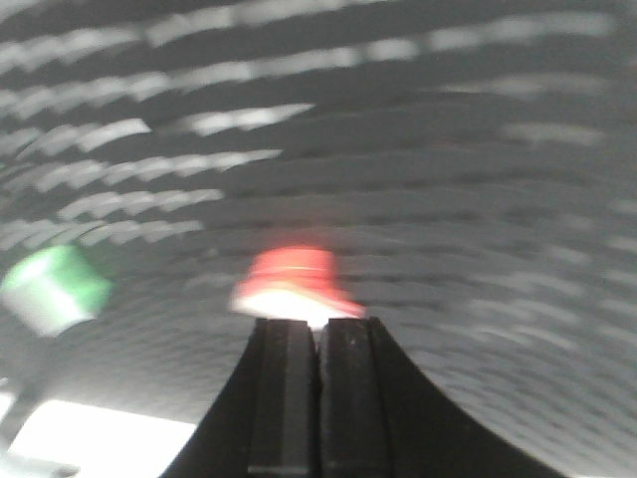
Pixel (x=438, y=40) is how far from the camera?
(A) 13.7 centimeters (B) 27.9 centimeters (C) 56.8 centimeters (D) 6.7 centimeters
A
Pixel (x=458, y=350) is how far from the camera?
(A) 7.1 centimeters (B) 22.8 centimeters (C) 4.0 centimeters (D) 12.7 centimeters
B
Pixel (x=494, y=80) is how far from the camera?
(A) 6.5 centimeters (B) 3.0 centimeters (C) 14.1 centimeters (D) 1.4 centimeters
C
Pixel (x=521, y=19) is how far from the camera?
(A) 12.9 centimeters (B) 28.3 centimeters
A
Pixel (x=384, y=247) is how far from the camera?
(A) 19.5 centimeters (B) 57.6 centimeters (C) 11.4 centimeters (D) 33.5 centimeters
A
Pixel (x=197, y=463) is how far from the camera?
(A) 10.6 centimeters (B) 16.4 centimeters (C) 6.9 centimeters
C
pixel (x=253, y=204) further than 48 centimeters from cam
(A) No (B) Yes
A
